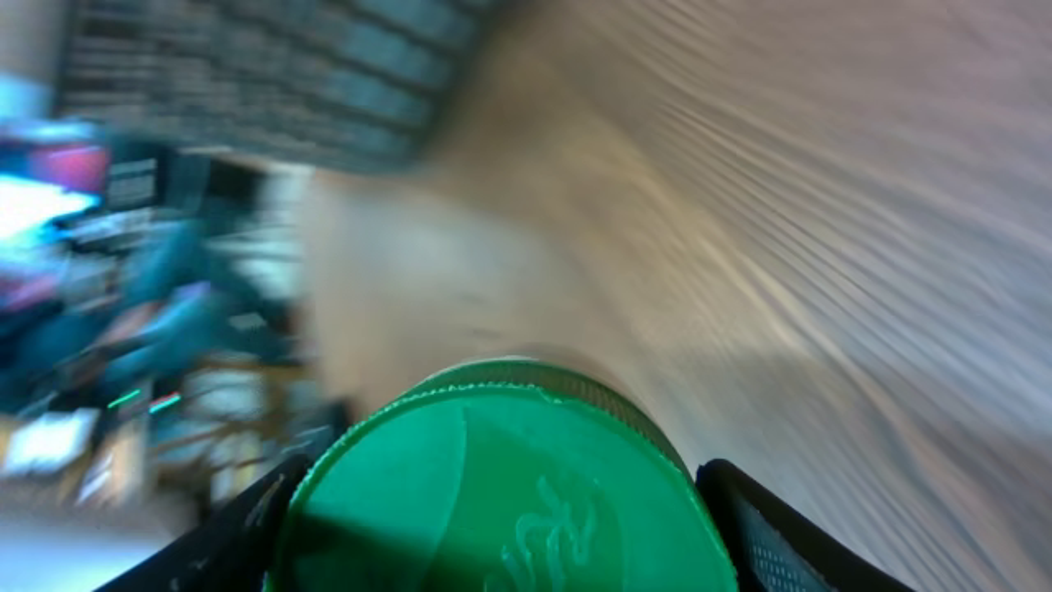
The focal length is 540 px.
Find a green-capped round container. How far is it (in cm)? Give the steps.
Position in the image: (505, 484)
Opposite edges: (307, 475), (689, 474)
Span in pixels = √((689 - 307)² + (475 - 474)²) = 382 px
Physical span ≈ 5.9 cm
Distance = focal length · physical span / span in pixels = 540 · 5.9 / 382 = 8.3 cm
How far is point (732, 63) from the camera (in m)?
0.28
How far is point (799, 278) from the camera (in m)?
0.23
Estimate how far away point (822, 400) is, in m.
0.22
